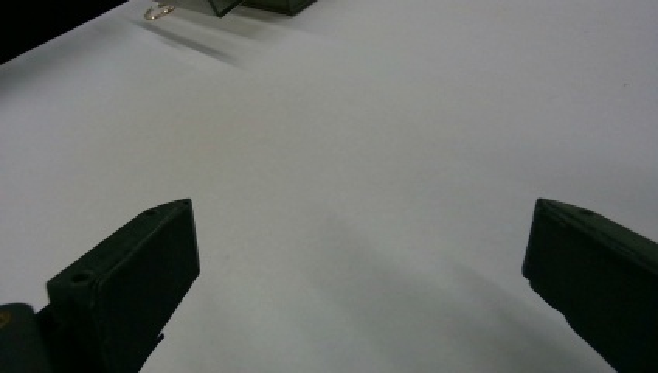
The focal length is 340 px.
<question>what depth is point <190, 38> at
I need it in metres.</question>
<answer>It's about 0.366 m away.</answer>
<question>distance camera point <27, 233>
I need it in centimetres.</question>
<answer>About 22.3 cm from the camera.</answer>
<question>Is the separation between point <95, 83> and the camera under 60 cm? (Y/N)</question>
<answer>Y</answer>
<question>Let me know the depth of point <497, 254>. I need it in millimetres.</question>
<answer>Roughly 136 mm.</answer>
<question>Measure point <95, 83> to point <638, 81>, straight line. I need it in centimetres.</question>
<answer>I get 44.5 cm.</answer>
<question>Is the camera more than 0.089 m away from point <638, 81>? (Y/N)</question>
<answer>Y</answer>
